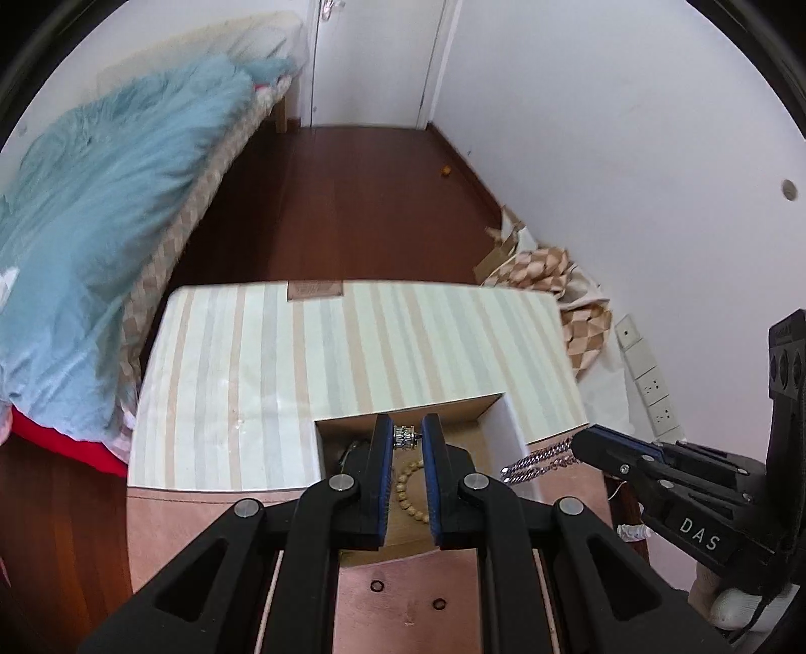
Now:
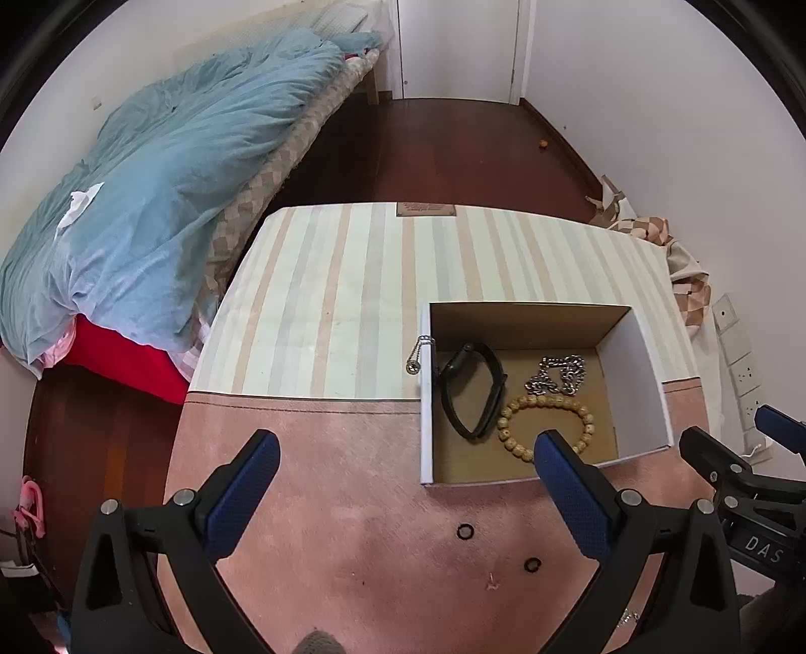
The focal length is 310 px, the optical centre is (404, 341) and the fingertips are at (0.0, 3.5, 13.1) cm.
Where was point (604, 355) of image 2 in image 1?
[484, 427]
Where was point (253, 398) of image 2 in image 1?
[184, 492]
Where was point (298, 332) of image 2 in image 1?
[211, 430]
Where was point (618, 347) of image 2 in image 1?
[495, 423]
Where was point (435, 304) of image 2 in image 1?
[319, 421]
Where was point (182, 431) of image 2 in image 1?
[132, 522]
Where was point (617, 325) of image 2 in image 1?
[492, 406]
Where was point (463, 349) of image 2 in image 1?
[351, 447]
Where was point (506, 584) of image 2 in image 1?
[420, 620]
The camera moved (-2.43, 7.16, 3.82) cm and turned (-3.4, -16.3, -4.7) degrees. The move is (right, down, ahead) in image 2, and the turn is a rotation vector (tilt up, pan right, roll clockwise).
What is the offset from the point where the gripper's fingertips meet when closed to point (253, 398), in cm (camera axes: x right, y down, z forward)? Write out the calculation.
In image 1: (184, 492)
Lens distortion: too large to triangulate
Estimated depth ≈ 25.4 cm
Right of the camera ≈ -13.8 cm
Down from the camera ≈ 5.2 cm
Offset = (right, down, depth) - fingertips = (-13.8, 5.2, 25.4) - (0.0, 3.5, 13.1) = (-13.8, 1.7, 12.3) cm
Between the fingers? no
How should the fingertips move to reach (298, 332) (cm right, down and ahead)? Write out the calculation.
In image 1: (211, 430)
Lens distortion: too large to triangulate
Estimated depth ≈ 28.5 cm
Right of the camera ≈ -10.2 cm
Down from the camera ≈ -0.8 cm
Offset = (right, down, depth) - fingertips = (-10.2, -0.8, 28.5) - (0.0, 3.5, 13.1) = (-10.2, -4.3, 15.4) cm
Between the fingers? no
